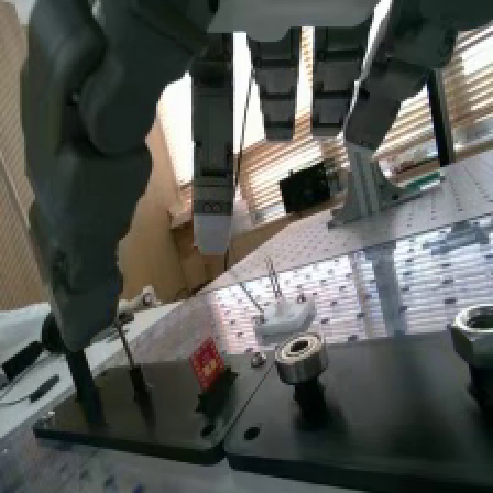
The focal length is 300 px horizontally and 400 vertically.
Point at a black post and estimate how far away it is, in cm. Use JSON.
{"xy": [436, 97], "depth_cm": 163.5}
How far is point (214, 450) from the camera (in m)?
0.130
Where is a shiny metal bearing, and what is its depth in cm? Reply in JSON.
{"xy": [302, 357], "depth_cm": 12.7}
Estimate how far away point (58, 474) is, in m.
0.175
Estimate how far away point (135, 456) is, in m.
0.159
